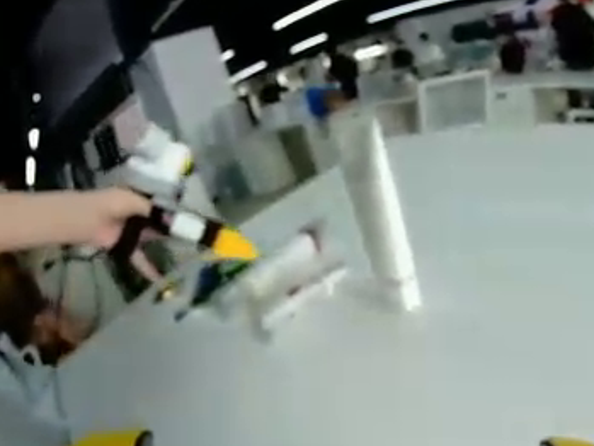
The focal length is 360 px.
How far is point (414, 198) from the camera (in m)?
0.61
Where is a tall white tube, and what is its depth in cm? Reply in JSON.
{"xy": [366, 167], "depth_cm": 28.6}
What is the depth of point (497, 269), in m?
0.36
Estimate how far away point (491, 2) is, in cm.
359.1
